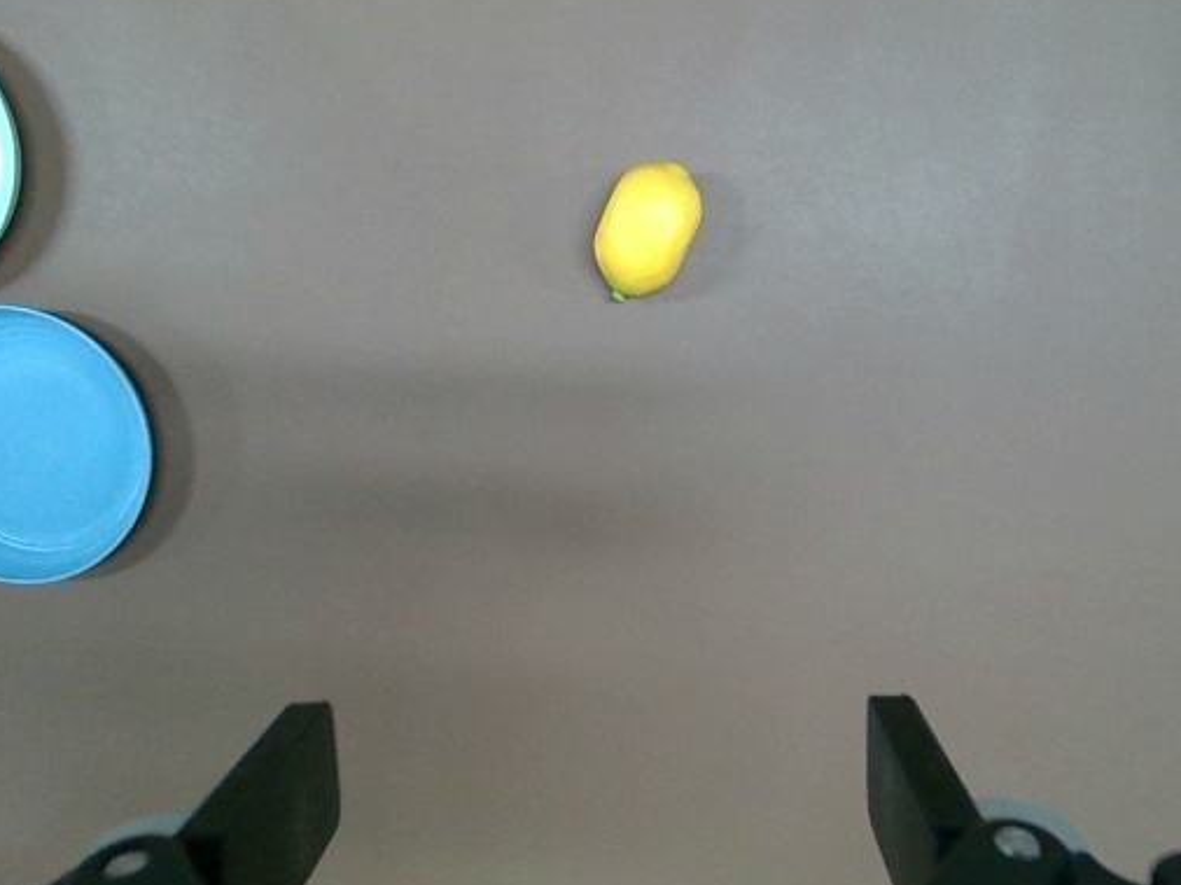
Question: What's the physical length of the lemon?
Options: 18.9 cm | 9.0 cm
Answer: 9.0 cm

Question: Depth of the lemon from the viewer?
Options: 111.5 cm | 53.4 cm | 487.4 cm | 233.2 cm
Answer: 53.4 cm

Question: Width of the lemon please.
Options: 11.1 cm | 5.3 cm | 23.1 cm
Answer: 5.3 cm

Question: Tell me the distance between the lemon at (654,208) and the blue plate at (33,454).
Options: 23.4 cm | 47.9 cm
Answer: 47.9 cm

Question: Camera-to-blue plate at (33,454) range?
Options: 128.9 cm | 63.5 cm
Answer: 63.5 cm

